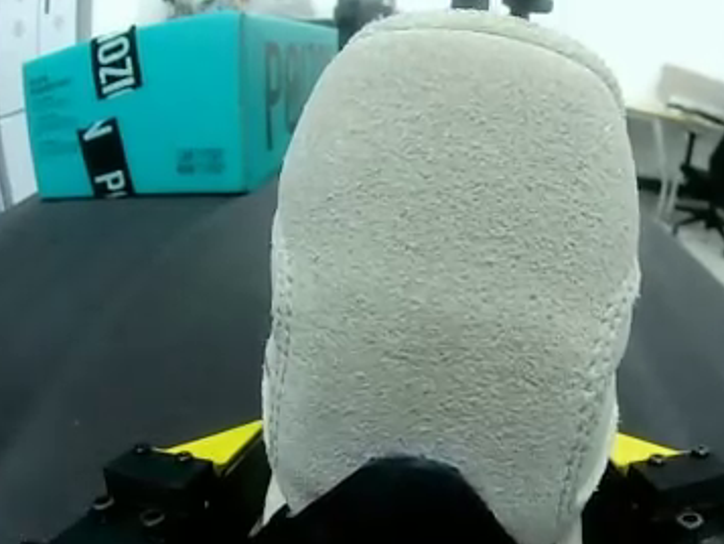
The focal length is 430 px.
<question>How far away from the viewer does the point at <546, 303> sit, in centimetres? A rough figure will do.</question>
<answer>6</answer>
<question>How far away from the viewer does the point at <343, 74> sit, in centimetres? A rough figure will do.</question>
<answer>7</answer>
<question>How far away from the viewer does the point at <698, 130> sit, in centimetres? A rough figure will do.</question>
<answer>211</answer>
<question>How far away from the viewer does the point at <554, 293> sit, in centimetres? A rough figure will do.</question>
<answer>6</answer>
